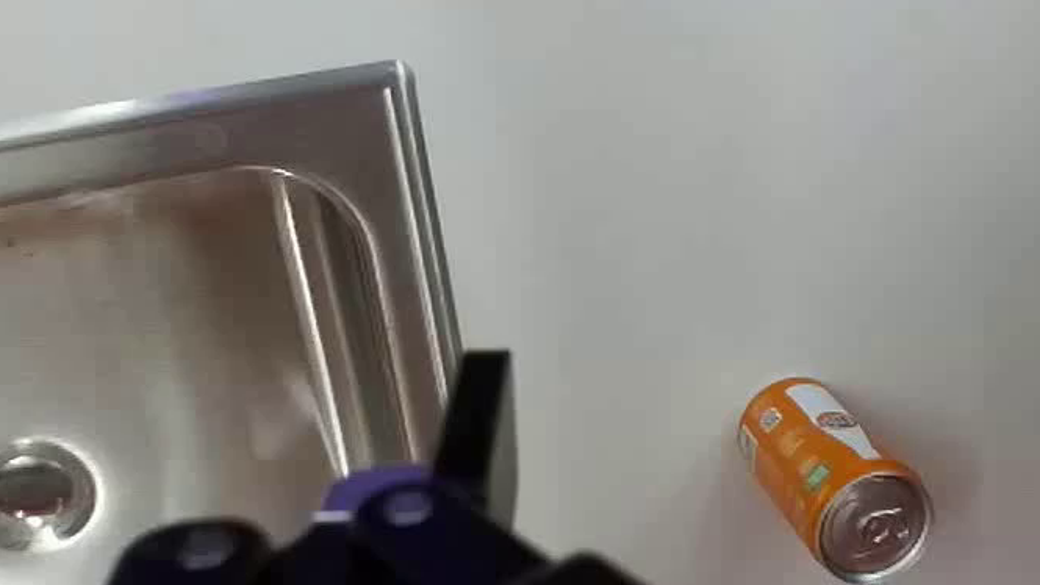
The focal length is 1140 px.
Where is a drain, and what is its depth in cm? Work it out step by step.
Location: (28, 485)
Endpoints: (6, 451), (53, 545)
Span in the image = sqrt((53 - 6)^2 + (545 - 451)^2) = 105 px
Real span: about 6.0 cm
Distance = focal length * real span / span in the image = 1140 * 6.0 / 105 = 65.1 cm
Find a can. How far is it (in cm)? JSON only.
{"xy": [849, 496], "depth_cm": 48.3}
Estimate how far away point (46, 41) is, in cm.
45.8
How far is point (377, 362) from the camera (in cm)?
59.5
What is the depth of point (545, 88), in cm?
50.6
